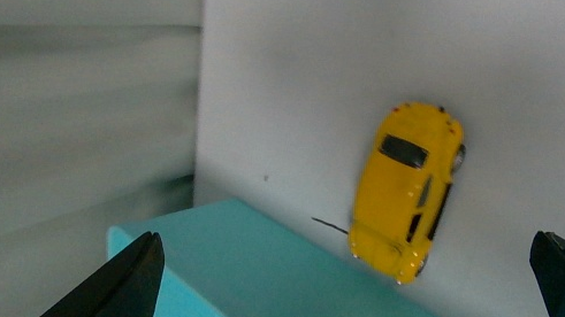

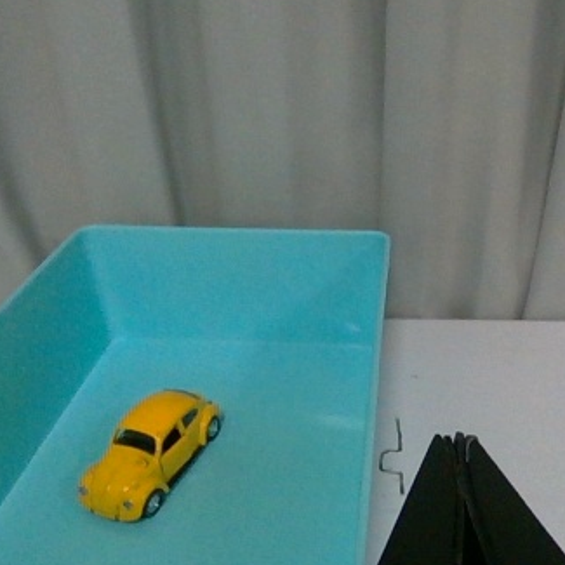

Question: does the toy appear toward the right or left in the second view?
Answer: left

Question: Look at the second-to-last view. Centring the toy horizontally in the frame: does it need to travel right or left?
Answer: left

